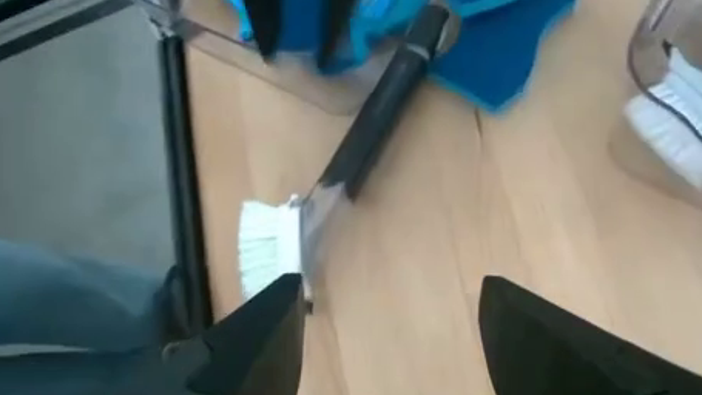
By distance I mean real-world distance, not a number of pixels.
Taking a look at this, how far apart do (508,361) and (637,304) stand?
0.27 meters

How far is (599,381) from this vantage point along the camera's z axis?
64mm

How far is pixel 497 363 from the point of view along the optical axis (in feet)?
0.32

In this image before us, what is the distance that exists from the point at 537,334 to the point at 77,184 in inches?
67.54

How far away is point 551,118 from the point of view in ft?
1.18

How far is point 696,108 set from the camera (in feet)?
0.94

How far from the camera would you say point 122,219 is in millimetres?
1455

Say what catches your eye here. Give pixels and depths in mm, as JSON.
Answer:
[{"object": "sponges", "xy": [475, 30], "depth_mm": 381}, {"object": "brush", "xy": [318, 209], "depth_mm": 368}]

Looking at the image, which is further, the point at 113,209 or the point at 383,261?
the point at 113,209

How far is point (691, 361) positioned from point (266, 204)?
30.4 cm

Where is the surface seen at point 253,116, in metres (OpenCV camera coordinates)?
(-0.083, -0.068, 0.430)

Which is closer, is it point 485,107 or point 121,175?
point 485,107

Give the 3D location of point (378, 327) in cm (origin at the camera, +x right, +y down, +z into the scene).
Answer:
(1.9, 9.1, 34.5)

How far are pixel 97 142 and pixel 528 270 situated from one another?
5.145 ft

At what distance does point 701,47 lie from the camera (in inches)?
13.60

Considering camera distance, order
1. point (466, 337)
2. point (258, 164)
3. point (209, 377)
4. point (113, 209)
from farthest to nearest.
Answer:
point (113, 209) → point (258, 164) → point (466, 337) → point (209, 377)

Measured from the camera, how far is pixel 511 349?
0.296ft

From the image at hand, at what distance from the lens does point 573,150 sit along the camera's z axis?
347mm
